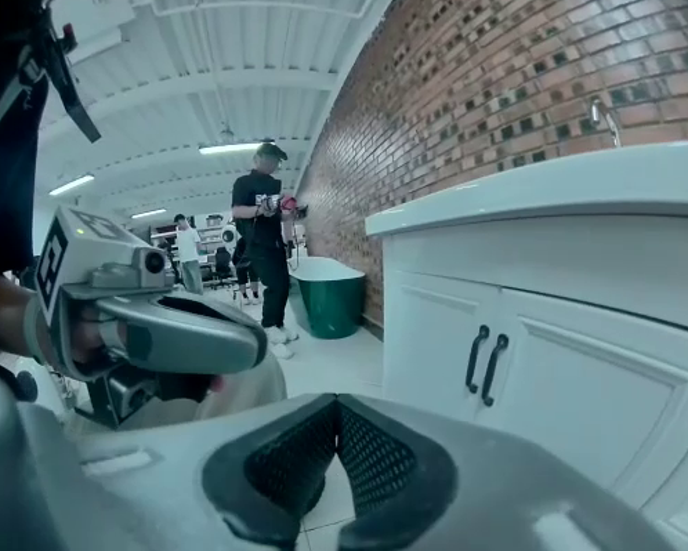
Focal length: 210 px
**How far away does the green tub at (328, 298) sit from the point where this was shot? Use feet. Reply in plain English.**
The green tub at (328, 298) sits about 5.4 ft away.

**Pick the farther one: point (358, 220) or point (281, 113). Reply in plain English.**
Point (281, 113) is further away.

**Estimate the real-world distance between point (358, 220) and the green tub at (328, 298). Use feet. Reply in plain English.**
It's about 2.5 ft.

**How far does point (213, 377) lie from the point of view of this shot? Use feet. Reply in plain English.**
About 0.4 ft.

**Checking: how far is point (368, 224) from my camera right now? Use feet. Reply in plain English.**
Looks like 1.8 ft.

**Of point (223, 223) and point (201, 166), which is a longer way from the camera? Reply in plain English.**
Point (223, 223) is further away.

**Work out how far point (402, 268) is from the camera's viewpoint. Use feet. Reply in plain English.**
Maybe 1.6 ft.

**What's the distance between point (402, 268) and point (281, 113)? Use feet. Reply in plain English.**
About 11.5 ft.

